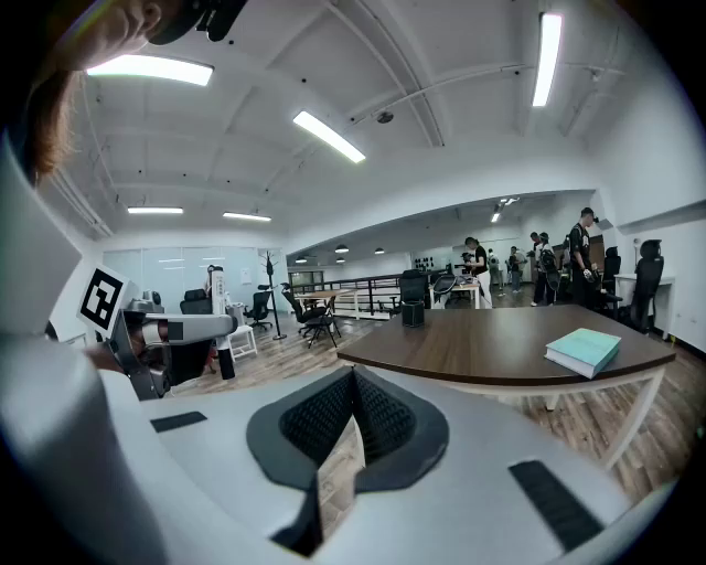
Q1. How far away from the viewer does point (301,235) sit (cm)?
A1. approx. 491.4 centimeters

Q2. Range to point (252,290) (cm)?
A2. approx. 445.6 centimeters

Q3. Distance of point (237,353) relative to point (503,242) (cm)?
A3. approx. 745.5 centimeters

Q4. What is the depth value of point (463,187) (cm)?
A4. approx. 229.6 centimeters

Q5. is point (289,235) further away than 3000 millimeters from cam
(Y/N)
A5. Y

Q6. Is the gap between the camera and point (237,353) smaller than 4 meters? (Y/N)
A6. Y

